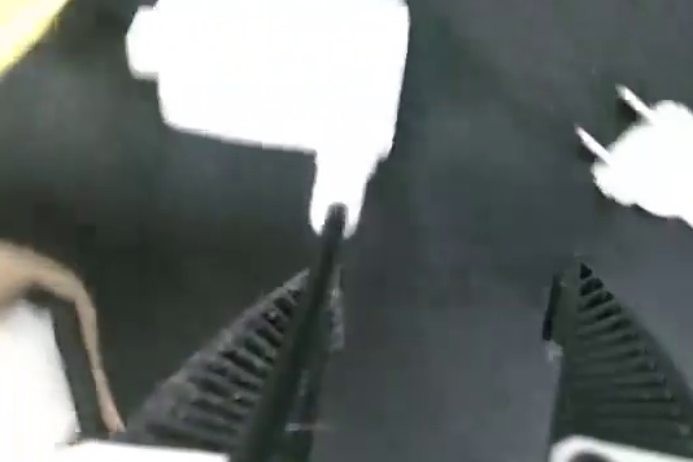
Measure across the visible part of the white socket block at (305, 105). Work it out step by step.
True span ≈ 5.2 cm
Edges: (157, 83), (396, 120)
Apparent span = √((396 − 157)² + (120 − 83)²) = 242 px
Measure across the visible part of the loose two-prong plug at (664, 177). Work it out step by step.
True span ≈ 2.5 cm
Edges: (649, 212), (692, 113)
Apparent span = √((692 − 649)² + (212 − 113)²) = 108 px
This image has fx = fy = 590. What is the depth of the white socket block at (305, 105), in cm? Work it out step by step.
Distance from the camera = focal length × true span / apparent span = 590 × 5.2 / 242 = 12.7 cm
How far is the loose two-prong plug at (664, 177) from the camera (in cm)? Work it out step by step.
Distance from the camera = focal length × true span / apparent span = 590 × 2.5 / 108 = 13.7 cm
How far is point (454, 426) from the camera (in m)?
0.194
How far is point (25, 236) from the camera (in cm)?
16.3
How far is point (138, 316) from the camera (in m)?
0.176
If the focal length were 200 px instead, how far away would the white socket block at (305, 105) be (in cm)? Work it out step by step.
Distance from the camera = focal length × true span / apparent span = 200 × 5.2 / 242 = 4.3 cm
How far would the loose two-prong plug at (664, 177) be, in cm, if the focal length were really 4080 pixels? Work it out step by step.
Distance from the camera = focal length × true span / apparent span = 4080 × 2.5 / 108 = 94.4 cm
